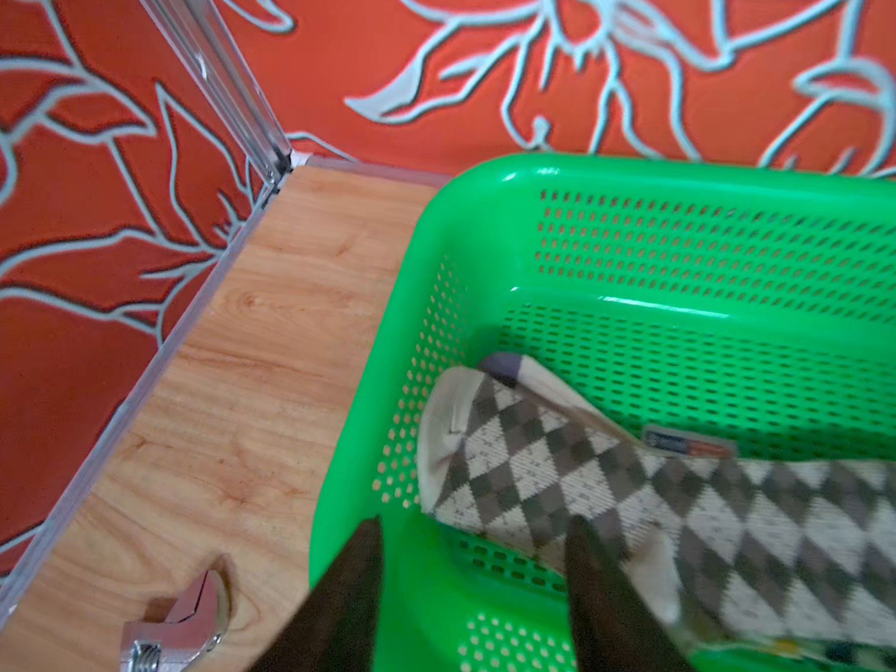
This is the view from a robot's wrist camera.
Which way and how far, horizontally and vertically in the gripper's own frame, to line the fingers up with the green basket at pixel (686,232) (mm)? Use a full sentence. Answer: To line the gripper up with the green basket at pixel (686,232) in its own frame, it should move 137 mm to the right and 22 mm up.
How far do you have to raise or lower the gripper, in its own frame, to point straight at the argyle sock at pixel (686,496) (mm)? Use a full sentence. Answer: The up/down move of the end effector in its own frame that lines it up with the argyle sock at pixel (686,496) is 84 mm down.
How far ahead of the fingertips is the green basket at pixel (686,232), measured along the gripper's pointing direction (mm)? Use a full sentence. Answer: In the gripper's forward direction, the gap from the tips to the green basket at pixel (686,232) measures 176 mm.
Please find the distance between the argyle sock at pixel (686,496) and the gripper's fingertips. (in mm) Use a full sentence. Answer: Measured from the fingertips, the argyle sock at pixel (686,496) is 164 mm away.
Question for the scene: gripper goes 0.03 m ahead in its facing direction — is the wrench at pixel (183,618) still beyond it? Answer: yes
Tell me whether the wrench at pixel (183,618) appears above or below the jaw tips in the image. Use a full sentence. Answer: The wrench at pixel (183,618) appears below the jaw tips in the image.
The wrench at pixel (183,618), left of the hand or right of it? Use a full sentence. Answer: The wrench at pixel (183,618) lies to the gripper's left.
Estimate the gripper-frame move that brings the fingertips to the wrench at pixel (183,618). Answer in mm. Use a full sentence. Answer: The fingertips will meet the wrench at pixel (183,618) after a gripper-frame move of 160 mm to the left, 157 mm down and 63 mm forward.
